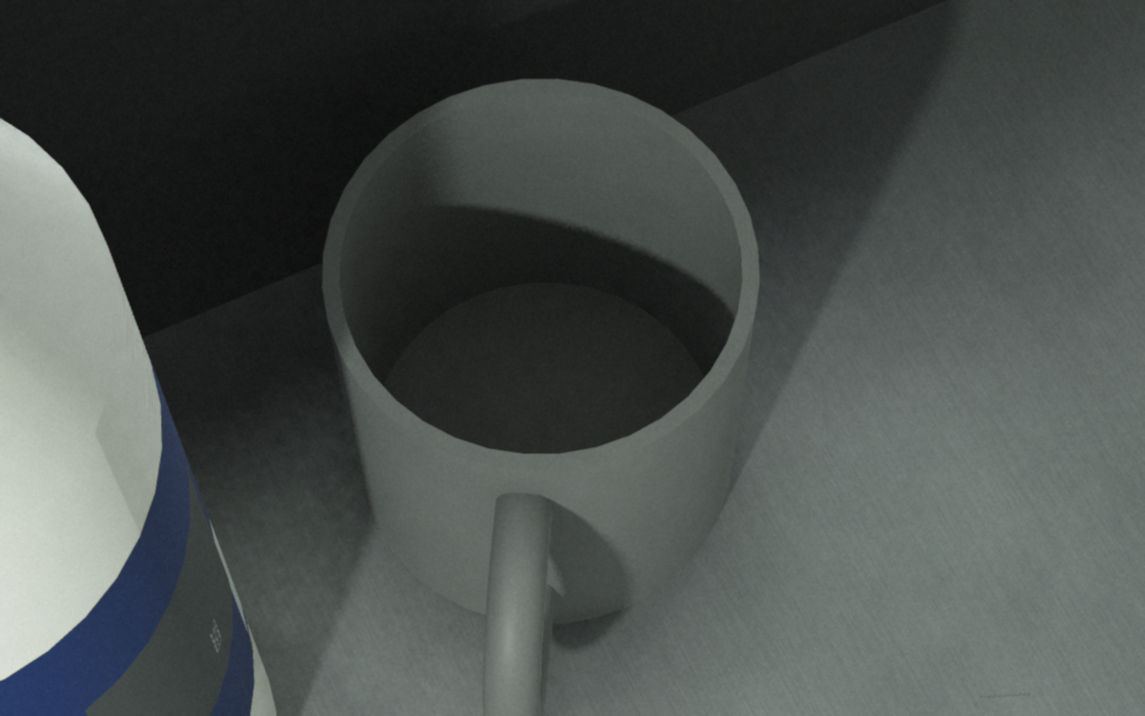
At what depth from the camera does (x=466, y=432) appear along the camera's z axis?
507 mm

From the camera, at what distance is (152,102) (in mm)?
446

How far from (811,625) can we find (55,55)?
18.4 centimetres

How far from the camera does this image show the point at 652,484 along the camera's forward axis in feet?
1.45

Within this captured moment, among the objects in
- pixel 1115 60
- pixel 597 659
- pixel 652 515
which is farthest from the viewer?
pixel 1115 60

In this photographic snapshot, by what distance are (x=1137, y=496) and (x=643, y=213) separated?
0.12 m

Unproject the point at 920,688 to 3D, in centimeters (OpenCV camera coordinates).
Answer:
(6.8, 6.4, 48.8)

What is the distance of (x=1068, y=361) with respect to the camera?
518mm

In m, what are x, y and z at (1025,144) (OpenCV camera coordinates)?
(0.097, -0.046, 0.539)

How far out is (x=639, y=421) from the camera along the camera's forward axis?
508 mm

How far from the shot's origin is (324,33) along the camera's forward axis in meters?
0.45

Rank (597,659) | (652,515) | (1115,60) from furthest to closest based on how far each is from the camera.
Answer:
(1115,60)
(597,659)
(652,515)

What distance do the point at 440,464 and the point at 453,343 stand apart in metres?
0.09

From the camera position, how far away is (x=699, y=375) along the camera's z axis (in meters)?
0.51

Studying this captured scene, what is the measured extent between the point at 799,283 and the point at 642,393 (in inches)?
1.69

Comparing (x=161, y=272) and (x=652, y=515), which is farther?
(x=161, y=272)

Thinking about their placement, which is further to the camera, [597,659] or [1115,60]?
[1115,60]

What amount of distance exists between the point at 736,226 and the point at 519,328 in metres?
0.09

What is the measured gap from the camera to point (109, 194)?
0.47 m

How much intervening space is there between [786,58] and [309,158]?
115 mm

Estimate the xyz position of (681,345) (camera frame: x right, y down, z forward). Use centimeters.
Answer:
(2.2, -0.2, 51.5)

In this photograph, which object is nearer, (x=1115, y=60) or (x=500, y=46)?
(x=500, y=46)

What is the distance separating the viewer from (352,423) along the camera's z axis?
461 millimetres
